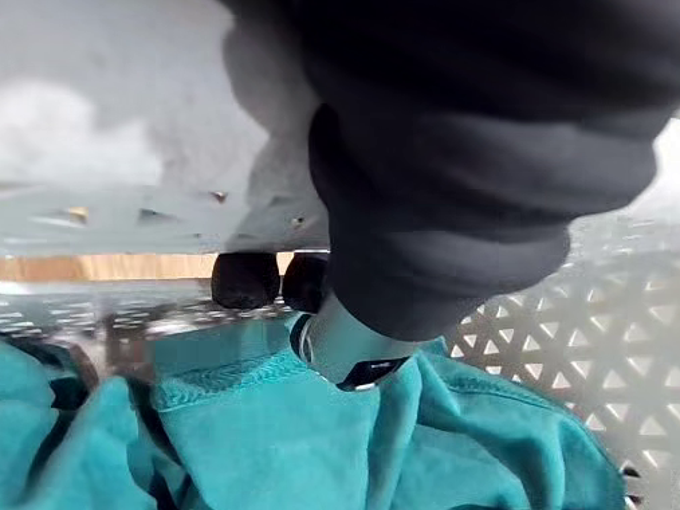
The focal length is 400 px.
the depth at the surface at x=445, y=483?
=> It's 148 millimetres away.
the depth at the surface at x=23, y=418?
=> It's 110 millimetres away.
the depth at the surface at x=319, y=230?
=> It's 95 millimetres away.
